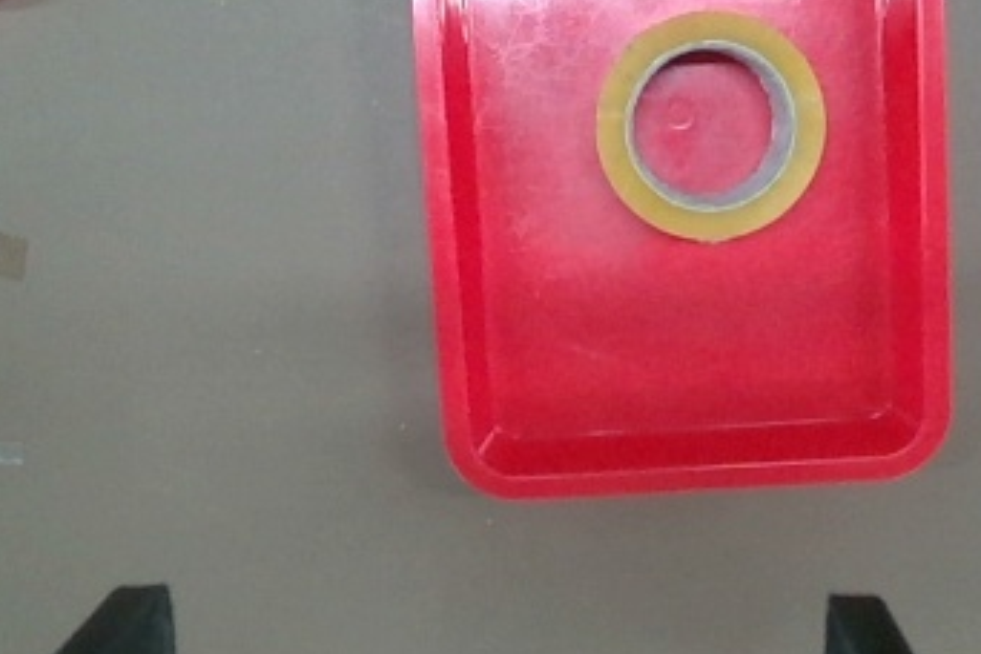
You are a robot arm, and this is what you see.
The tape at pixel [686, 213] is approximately 0.112 m in width.
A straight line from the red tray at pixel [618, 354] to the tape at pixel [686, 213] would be 0.100 m long.
